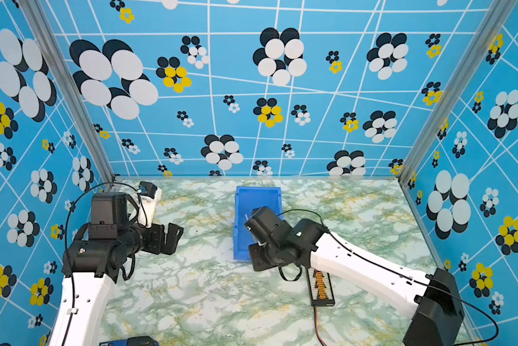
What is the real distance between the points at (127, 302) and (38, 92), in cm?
63.5
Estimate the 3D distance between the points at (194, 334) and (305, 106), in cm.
79.3
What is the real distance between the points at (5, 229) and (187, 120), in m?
0.622
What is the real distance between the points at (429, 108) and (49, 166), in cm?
120.7
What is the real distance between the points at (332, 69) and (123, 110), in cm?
68.5
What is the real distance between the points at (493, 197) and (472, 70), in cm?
37.2
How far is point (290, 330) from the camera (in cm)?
85.4
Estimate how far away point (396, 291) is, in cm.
47.0
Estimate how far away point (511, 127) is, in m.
0.779
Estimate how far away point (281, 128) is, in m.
1.096
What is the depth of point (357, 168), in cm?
123.7
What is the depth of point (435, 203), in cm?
106.7
